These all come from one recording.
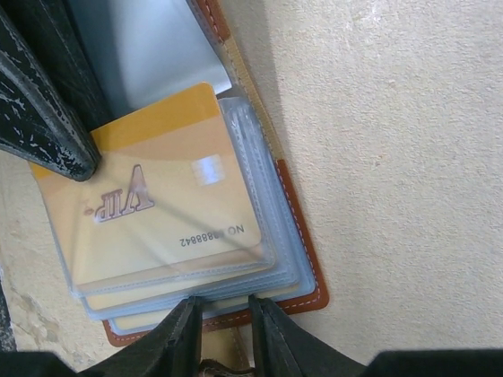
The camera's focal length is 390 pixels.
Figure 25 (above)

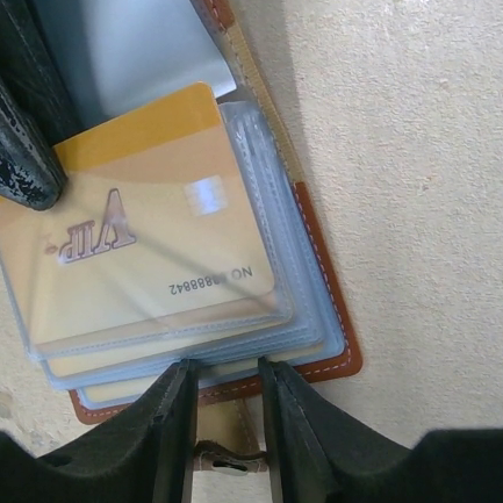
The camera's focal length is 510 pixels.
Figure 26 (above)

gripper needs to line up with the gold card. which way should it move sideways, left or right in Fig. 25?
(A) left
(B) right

A

